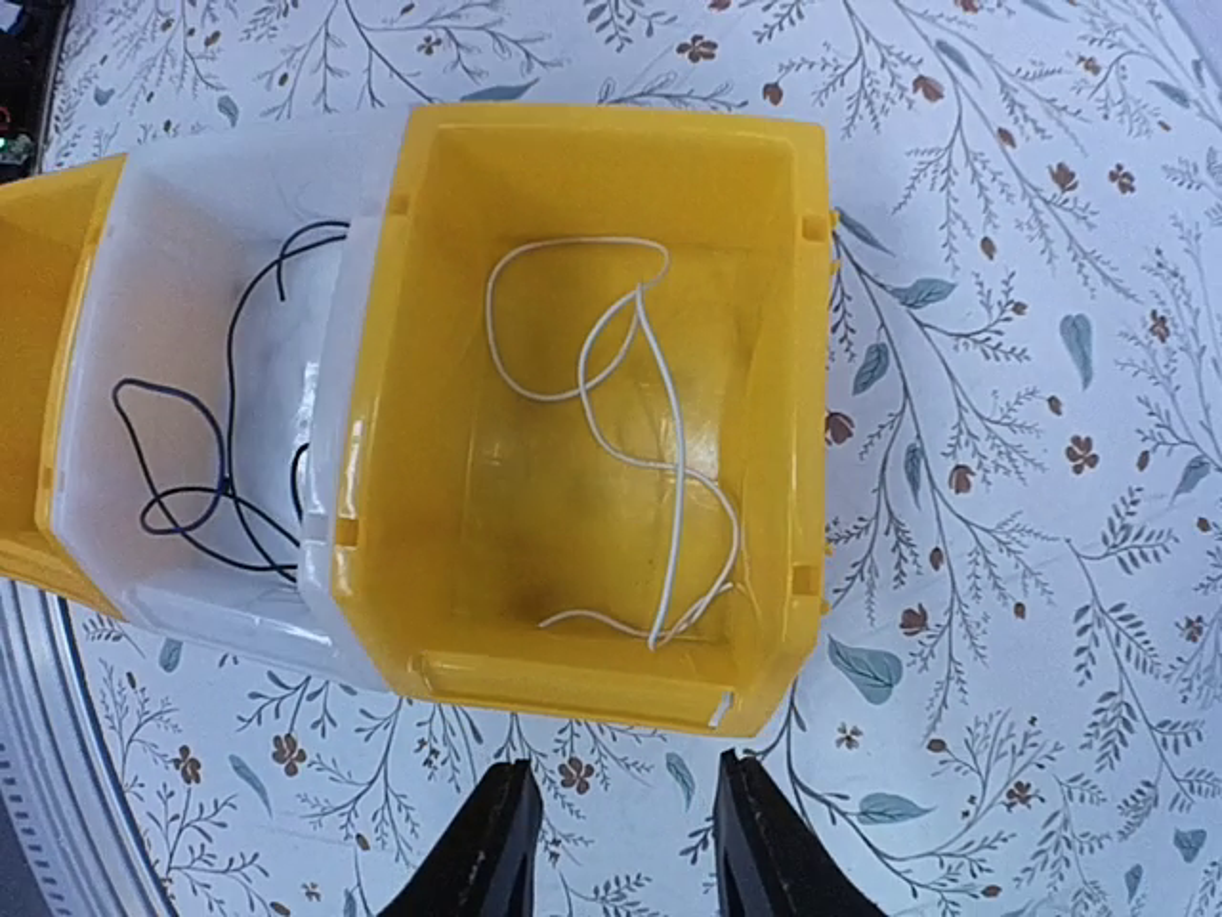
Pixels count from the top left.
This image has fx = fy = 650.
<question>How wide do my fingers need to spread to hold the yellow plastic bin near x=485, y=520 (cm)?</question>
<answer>11.9</answer>
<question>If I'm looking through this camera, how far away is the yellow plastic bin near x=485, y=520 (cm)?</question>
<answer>22.9</answer>
